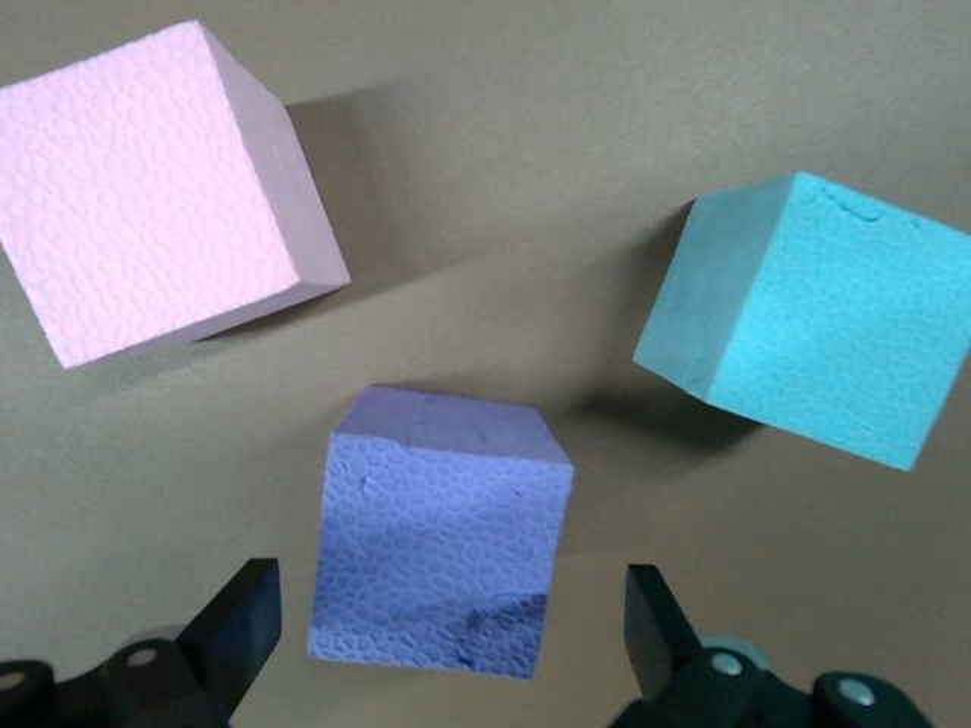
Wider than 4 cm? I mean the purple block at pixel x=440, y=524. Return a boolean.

true

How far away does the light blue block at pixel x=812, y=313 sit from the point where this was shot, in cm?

Roughly 14.0 cm from the viewpoint.

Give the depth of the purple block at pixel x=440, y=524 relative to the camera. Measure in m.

Its depth is about 0.142 m.

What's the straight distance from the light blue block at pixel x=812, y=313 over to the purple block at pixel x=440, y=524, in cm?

~10.3 cm

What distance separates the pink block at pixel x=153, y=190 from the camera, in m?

Approximately 0.127 m.

